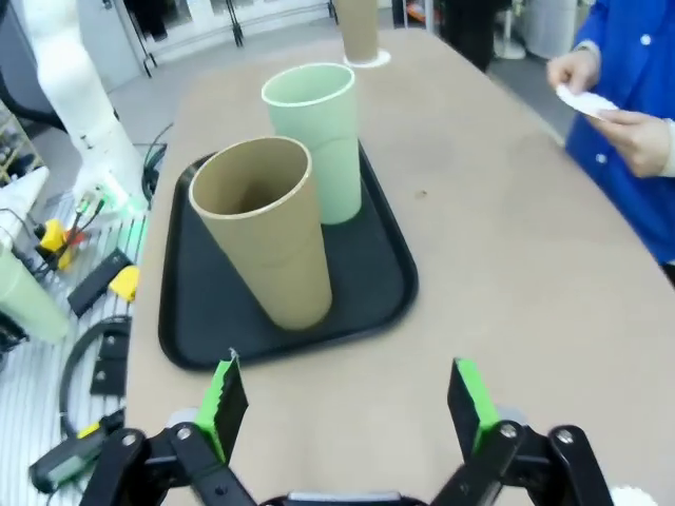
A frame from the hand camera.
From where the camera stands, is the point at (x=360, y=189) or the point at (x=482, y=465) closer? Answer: That would be the point at (x=482, y=465).
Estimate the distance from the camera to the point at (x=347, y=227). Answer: It's about 16.4 in away.
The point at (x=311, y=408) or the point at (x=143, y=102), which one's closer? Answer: Going with the point at (x=311, y=408).
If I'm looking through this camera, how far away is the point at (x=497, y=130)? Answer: Its depth is about 19.8 in.
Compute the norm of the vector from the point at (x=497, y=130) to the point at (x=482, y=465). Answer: Approximately 20.9 in.
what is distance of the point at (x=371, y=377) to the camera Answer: That's 12.4 in.
